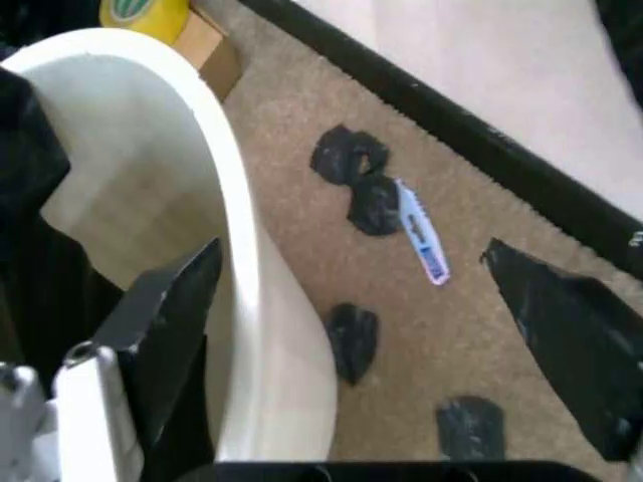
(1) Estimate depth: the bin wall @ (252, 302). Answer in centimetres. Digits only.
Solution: 11
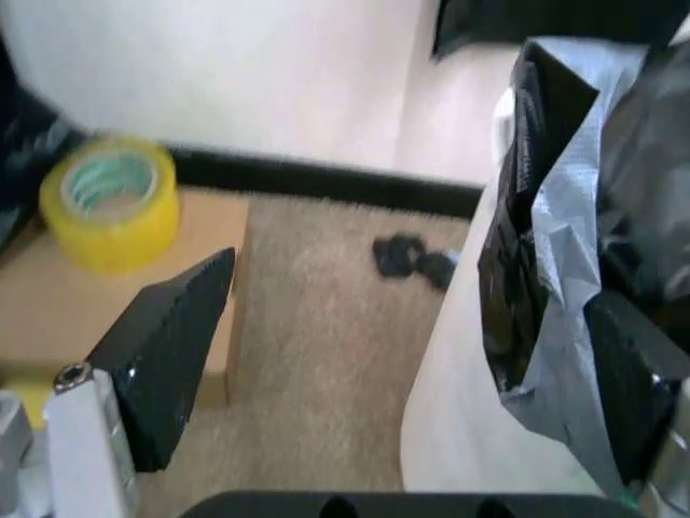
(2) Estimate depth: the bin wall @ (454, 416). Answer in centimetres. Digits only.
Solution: 25
